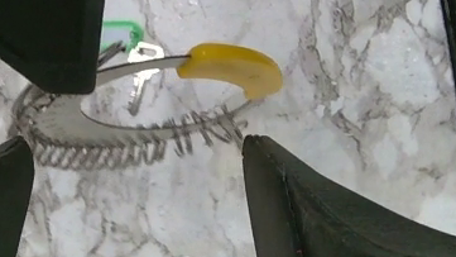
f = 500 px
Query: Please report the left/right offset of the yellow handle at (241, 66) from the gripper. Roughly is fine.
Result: 4 centimeters right.
